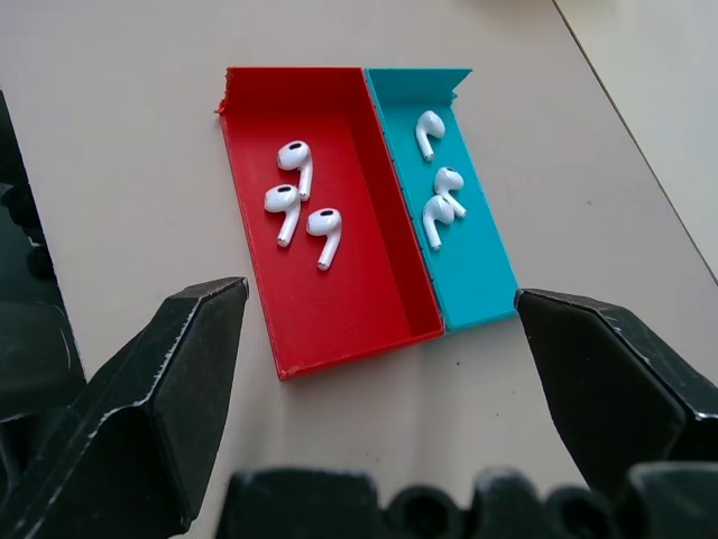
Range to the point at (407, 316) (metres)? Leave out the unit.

0.225

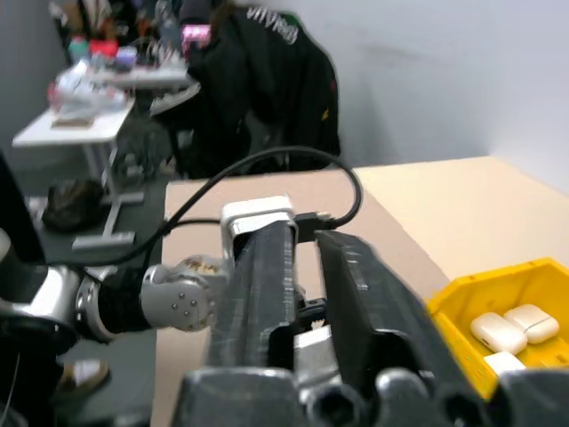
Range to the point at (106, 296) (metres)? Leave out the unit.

0.317

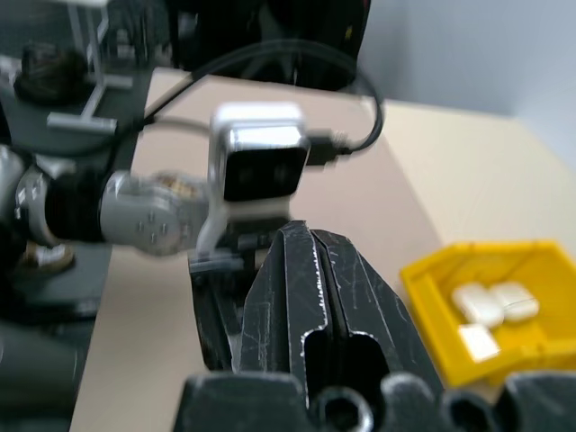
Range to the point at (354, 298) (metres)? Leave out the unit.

0.066

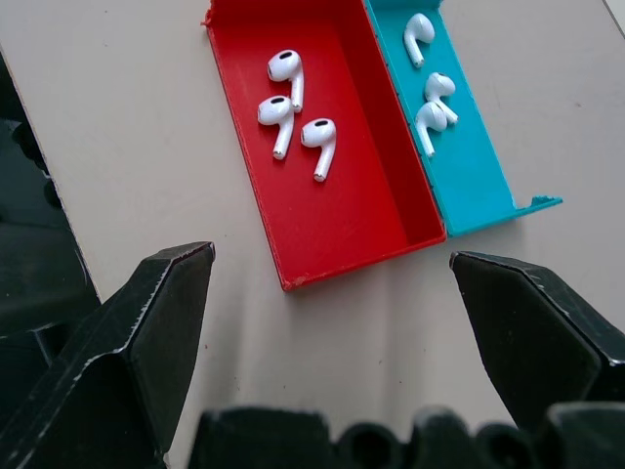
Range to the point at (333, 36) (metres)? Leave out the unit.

0.216

